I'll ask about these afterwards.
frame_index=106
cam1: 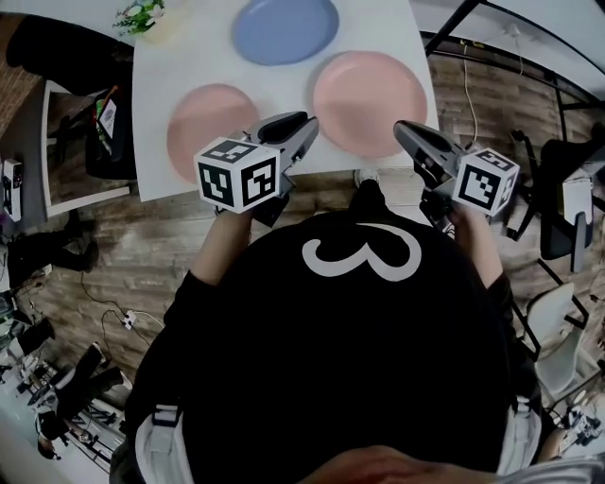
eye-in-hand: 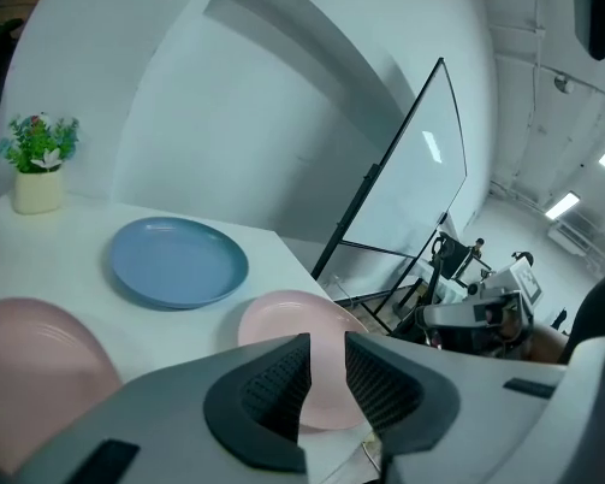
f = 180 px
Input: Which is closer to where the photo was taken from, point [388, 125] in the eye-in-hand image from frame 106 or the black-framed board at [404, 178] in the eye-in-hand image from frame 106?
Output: The nearer one is the black-framed board at [404, 178] in the eye-in-hand image from frame 106.
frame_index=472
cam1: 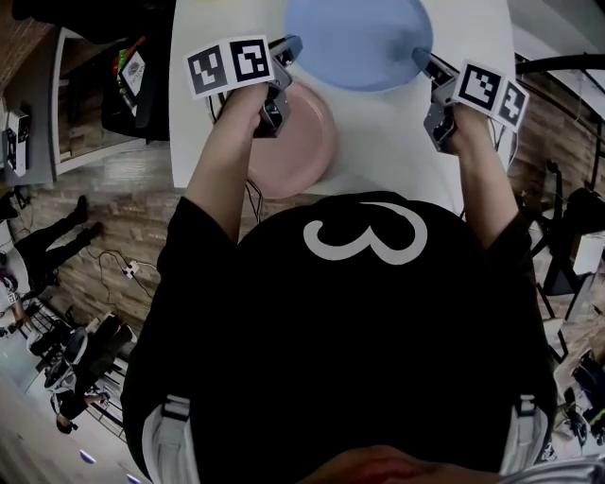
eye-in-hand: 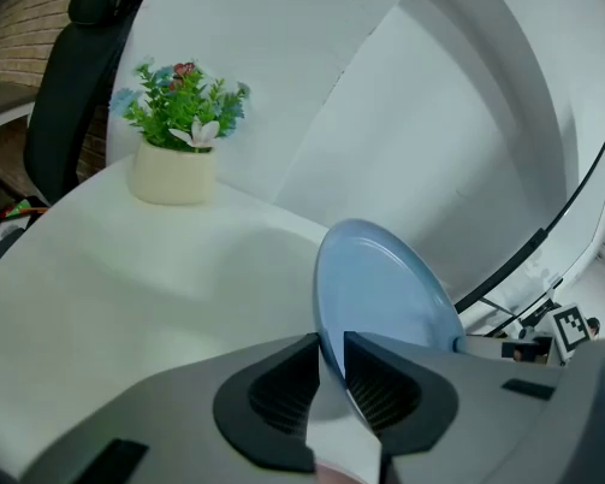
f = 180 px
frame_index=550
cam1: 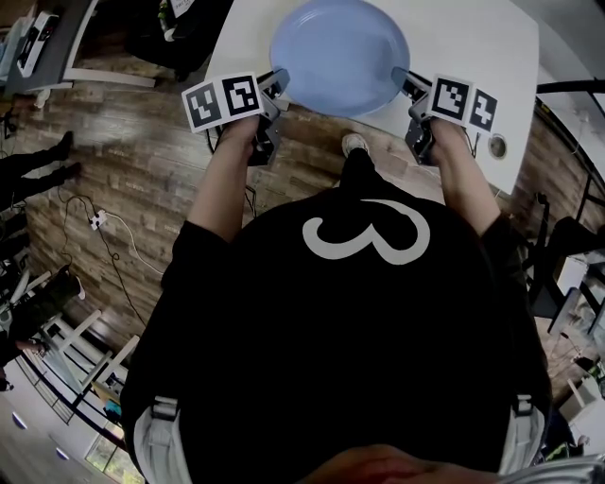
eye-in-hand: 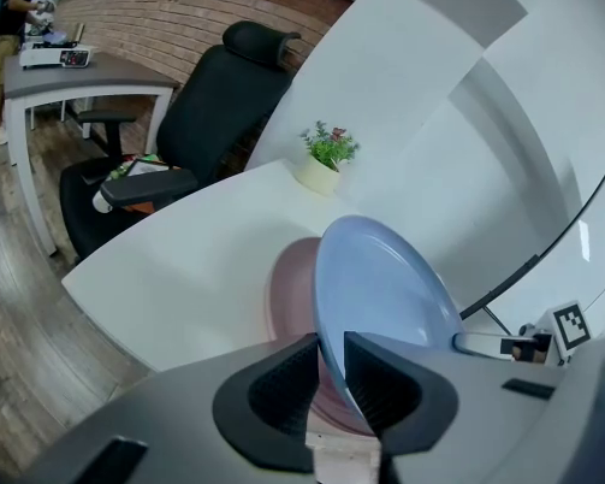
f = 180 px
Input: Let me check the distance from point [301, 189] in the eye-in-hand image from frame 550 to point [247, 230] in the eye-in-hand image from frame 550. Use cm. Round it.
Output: About 25 centimetres.
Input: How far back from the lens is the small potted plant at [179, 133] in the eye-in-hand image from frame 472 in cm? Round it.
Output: Roughly 18 centimetres from the viewpoint.
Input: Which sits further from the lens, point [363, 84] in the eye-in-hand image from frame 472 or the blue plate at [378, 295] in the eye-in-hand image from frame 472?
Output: Point [363, 84] in the eye-in-hand image from frame 472, I'd say.
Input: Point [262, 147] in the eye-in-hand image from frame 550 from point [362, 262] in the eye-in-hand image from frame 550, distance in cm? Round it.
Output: That's roughly 59 centimetres.
